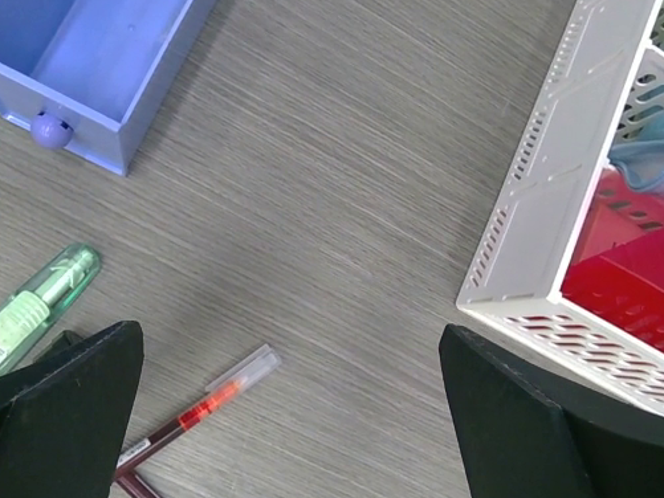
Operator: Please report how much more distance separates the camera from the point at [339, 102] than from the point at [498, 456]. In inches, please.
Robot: 9.2 inches
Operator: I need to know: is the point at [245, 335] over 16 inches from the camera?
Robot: No
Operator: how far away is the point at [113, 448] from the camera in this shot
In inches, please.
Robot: 4.8 inches
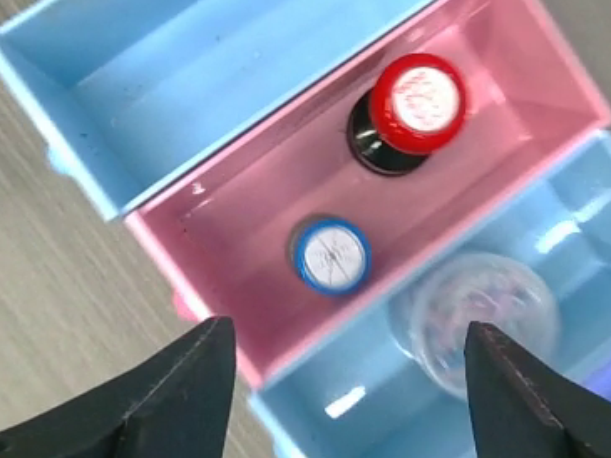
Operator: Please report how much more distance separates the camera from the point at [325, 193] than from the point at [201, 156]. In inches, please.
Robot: 2.9 inches
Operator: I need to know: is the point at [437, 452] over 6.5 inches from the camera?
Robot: Yes
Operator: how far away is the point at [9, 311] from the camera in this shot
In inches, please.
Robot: 11.7 inches
